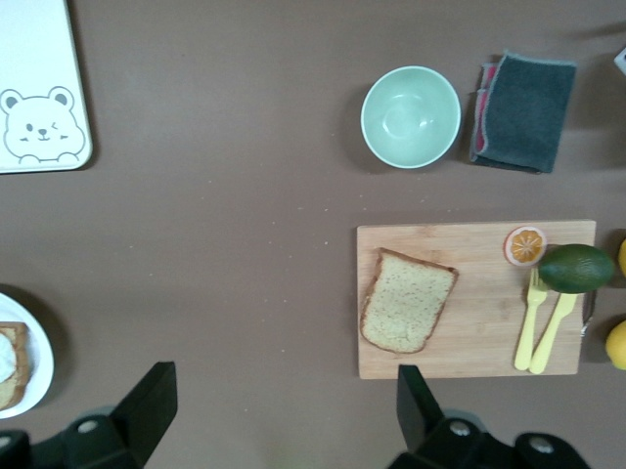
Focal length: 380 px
The slice stays put; if you carried the plate at (12, 312) there, would you move it right or left across the image?
right
Which way across the photo must the cutting board at (472, 342) be dragged so that it reaches the plate at (12, 312)? Answer right or left.
left
Can you confirm whether the slice is wider than 5 cm?
yes
